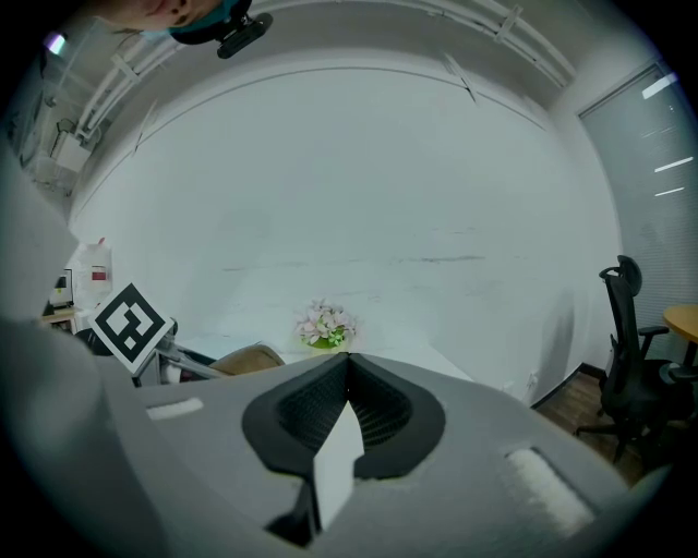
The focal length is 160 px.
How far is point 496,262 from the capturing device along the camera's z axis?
20.57 inches

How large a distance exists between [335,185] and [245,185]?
34.6 centimetres

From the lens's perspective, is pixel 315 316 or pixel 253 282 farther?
pixel 253 282

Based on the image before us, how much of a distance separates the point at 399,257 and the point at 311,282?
0.981ft

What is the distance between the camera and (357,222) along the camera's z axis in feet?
1.716

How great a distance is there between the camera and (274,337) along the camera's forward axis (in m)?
0.528

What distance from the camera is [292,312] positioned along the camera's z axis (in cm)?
52.7

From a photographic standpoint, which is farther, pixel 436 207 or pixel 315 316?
pixel 436 207

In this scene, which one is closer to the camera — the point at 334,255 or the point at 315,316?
the point at 315,316

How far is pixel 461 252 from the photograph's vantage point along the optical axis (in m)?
0.523

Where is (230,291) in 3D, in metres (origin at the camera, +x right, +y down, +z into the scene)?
(-0.434, 0.059, 0.526)

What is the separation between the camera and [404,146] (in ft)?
1.700

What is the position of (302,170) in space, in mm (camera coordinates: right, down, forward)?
(-167, -376, 520)

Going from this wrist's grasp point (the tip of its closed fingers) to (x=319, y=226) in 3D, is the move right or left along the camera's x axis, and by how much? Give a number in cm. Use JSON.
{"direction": "left", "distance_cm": 9.2}

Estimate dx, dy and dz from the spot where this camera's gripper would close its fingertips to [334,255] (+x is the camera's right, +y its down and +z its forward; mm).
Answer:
(-41, -117, 418)

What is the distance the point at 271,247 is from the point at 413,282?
493 mm

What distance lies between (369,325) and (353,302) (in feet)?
0.303

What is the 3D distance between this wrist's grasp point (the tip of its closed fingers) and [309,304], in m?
0.440

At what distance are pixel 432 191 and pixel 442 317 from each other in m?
0.454

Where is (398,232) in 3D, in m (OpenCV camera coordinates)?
(0.163, -0.142, 0.523)

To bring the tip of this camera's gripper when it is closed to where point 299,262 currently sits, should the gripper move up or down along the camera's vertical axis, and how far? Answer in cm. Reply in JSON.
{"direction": "up", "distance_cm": 9.7}

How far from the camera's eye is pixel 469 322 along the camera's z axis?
0.525 m

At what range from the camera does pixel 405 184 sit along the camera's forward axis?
52.1 centimetres

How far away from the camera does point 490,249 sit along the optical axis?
20.55 inches

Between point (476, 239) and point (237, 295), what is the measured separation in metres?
0.903
